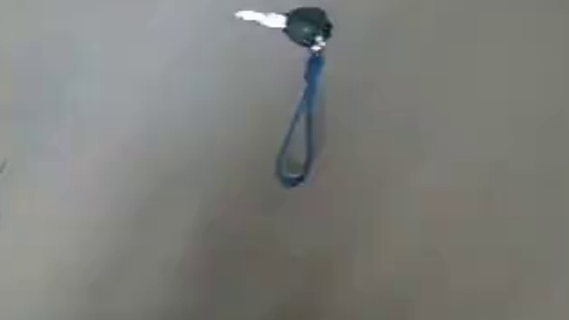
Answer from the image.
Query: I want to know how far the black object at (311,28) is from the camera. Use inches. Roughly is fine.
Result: Its depth is about 19 inches.
